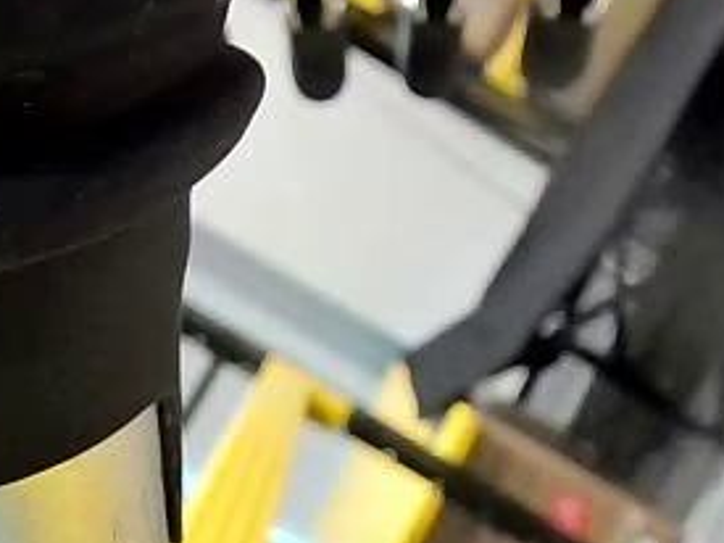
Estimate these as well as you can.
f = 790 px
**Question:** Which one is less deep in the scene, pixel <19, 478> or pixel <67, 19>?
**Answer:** Pixel <67, 19>

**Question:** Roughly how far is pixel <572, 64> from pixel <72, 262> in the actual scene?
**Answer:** 13.0 cm

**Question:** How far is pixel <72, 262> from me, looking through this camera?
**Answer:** 7.1 cm

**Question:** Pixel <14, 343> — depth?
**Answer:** 7.4 cm

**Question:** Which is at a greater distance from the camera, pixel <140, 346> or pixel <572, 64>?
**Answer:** Pixel <572, 64>

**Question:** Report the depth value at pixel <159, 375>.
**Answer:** 8.9 cm

